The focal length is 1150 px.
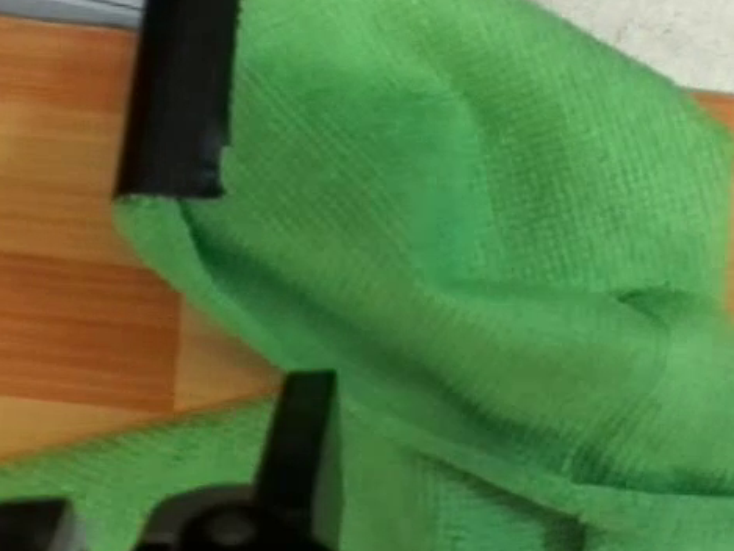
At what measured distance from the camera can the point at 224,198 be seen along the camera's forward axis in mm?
212

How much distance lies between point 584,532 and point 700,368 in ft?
0.139

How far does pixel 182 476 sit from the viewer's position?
0.242 metres

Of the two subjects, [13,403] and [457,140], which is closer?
[457,140]

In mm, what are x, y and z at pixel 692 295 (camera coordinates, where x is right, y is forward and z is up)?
(62, 215, -4)

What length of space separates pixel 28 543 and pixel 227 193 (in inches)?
4.26

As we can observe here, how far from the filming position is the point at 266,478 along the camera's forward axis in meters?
0.128

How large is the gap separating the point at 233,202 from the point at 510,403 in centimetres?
6.2

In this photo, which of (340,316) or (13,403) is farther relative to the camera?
(13,403)

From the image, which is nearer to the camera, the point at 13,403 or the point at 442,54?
the point at 442,54

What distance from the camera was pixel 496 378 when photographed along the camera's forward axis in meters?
0.202

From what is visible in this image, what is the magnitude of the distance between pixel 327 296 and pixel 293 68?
0.155 feet

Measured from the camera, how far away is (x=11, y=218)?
0.242 meters

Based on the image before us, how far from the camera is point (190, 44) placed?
221 mm

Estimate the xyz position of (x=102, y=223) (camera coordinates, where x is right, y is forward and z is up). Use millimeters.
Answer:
(-54, 241, 11)

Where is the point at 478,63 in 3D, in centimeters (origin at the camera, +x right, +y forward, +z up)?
(2.2, 22.2, 4.1)

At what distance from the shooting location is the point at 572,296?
20.5 cm

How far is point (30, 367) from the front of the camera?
0.249 m

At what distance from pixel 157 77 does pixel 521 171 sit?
0.071 m

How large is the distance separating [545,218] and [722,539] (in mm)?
69

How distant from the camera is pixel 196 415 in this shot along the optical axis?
242 millimetres
